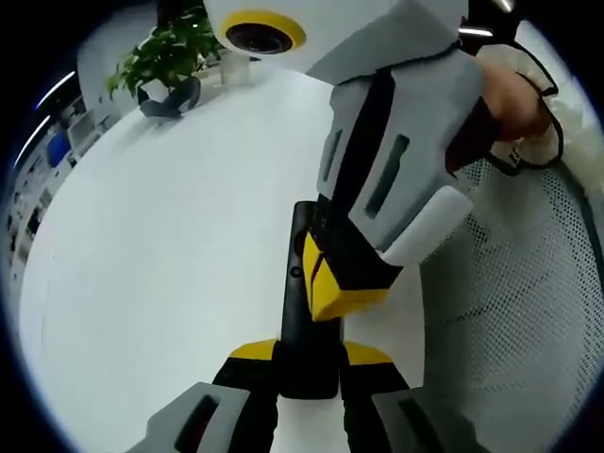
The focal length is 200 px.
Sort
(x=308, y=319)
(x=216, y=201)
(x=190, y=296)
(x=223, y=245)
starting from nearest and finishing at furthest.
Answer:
(x=308, y=319)
(x=190, y=296)
(x=223, y=245)
(x=216, y=201)

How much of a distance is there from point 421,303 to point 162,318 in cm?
21.5

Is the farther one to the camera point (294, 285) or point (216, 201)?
point (216, 201)

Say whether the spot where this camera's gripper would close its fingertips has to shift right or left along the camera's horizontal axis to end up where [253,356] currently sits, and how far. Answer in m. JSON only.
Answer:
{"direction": "left", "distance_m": 0.025}

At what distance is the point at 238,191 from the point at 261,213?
0.044 meters

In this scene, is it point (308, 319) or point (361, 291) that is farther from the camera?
point (308, 319)

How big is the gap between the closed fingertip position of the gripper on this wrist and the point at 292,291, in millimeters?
22

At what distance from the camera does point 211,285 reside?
5.63 inches

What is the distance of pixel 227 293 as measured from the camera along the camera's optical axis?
0.141m

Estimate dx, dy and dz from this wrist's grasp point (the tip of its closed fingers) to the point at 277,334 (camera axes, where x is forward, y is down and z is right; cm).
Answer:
(0.3, 1.4, -2.1)

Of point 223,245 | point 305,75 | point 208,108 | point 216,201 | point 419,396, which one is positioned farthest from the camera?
point 305,75

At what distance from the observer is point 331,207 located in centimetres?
9.0

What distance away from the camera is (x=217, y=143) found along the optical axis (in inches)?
9.77

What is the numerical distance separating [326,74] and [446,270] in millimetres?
212

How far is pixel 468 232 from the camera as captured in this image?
0.159 metres

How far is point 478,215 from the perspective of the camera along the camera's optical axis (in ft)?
0.477

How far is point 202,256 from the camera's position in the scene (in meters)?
0.155

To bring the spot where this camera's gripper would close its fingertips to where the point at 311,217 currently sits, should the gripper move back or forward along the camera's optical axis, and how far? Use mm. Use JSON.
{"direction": "forward", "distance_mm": 28}

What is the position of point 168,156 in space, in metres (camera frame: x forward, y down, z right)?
(0.238, -0.139, -0.230)

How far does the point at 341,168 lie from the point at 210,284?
13.0cm

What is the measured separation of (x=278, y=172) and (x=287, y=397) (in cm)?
21.2

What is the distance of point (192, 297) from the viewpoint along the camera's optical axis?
0.136 meters

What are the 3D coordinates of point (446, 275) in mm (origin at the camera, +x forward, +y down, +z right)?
(180, 36, 149)

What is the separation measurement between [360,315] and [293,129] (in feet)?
0.883

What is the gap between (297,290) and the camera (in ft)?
0.408

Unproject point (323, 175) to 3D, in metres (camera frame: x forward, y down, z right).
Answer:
(0.097, -0.034, 0.006)

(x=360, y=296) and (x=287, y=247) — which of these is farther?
(x=287, y=247)
